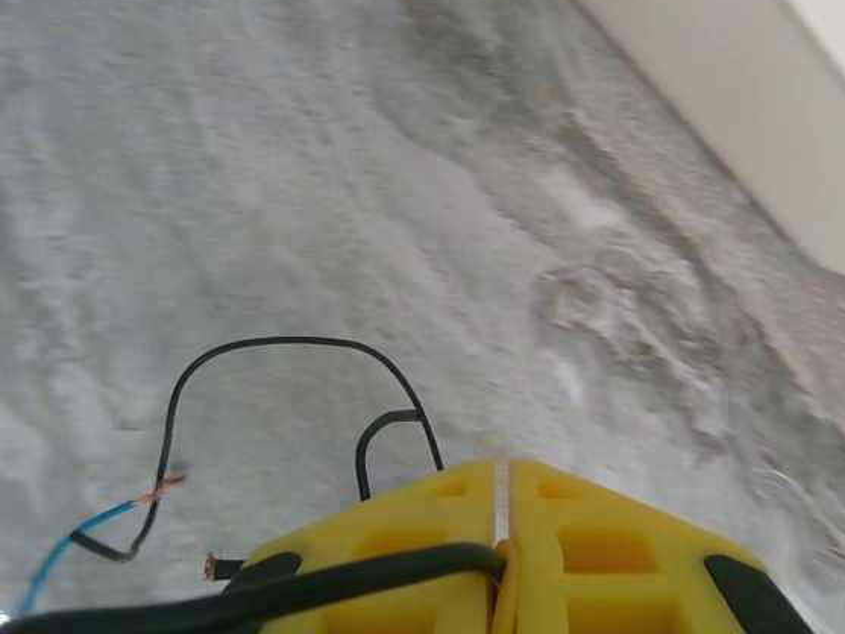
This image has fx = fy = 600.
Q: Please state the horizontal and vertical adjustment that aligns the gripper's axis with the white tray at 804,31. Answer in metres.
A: right by 0.09, then up by 0.06
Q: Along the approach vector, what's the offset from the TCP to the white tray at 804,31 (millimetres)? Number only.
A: 111
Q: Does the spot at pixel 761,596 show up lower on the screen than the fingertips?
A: yes
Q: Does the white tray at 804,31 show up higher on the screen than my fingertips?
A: yes
